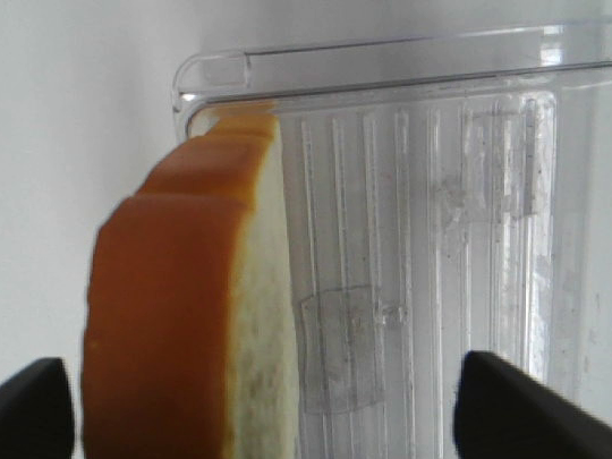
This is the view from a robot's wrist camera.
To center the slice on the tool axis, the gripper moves 0.4 inches to the left and 1.2 inches up.
